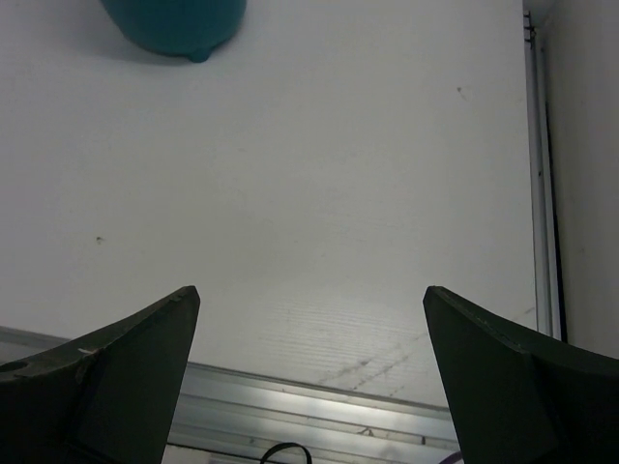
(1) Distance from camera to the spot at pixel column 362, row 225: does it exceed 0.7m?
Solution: No.
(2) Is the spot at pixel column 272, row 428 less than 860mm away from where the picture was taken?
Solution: Yes.
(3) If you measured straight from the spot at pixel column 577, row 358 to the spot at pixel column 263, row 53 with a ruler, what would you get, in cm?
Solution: About 59.0cm.
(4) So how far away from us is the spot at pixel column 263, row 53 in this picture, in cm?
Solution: About 56.8cm.
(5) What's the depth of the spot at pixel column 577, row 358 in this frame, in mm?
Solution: About 75mm.
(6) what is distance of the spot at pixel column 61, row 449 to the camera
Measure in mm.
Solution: About 71mm.
